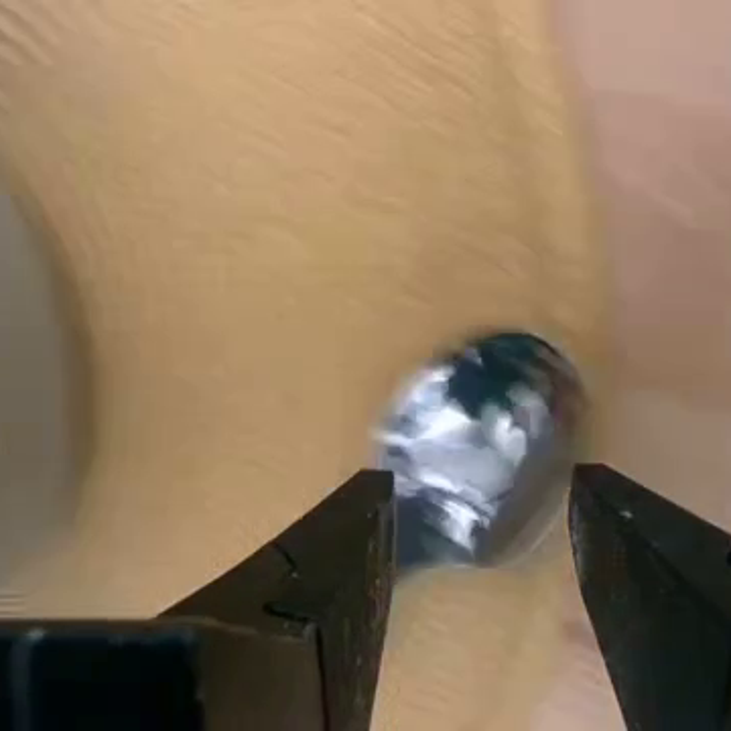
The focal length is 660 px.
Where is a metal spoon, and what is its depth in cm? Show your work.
Location: (480, 425)
Opposite edges: (465, 343), (503, 559)
Size in the image = √((503 - 465)² + (559 - 343)²) = 219 px
True size ≈ 4.2 cm
Depth = focal length × true size / size in the image = 660 × 4.2 / 219 = 12.7 cm
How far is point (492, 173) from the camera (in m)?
0.116
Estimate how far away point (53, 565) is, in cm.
17.7
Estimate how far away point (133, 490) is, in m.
0.161
